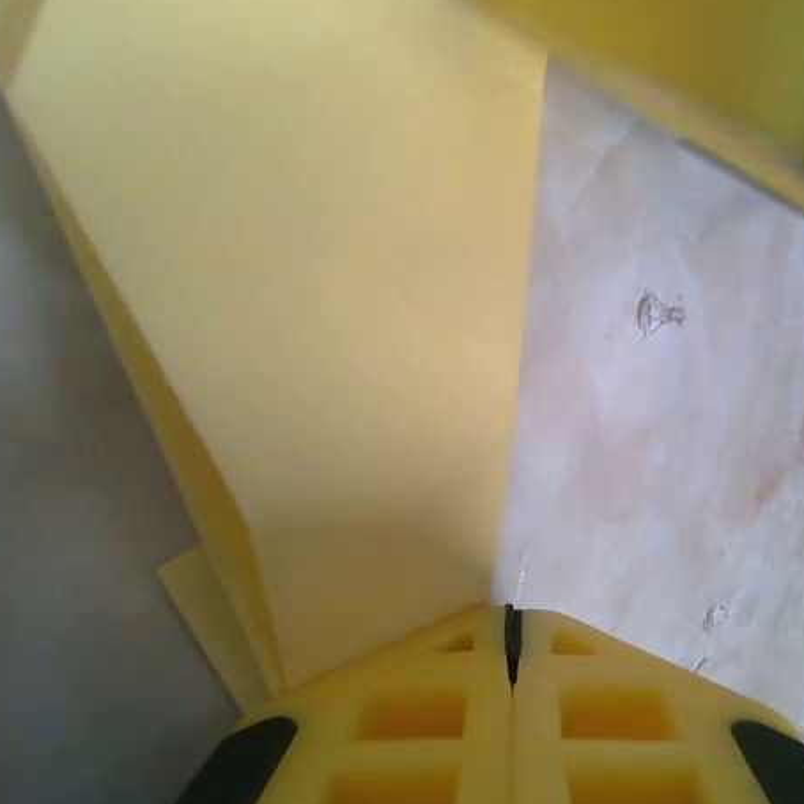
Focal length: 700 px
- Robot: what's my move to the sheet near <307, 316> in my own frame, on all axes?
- 21 mm to the left, 48 mm up and 4 mm back, relative to the hand.
